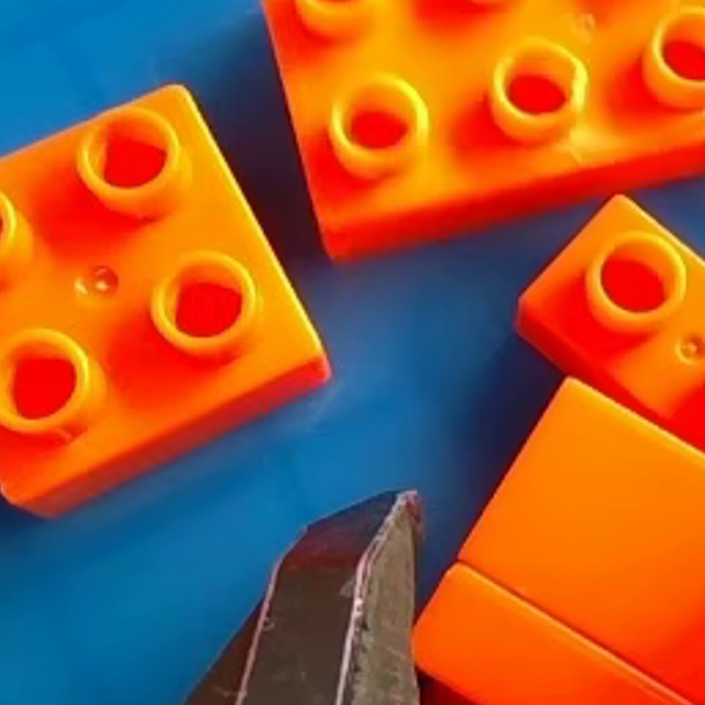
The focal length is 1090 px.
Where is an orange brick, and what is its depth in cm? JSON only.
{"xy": [97, 286], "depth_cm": 9.9}
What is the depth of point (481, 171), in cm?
10.5
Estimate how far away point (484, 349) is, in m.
0.111
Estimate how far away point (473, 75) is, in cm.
10.7
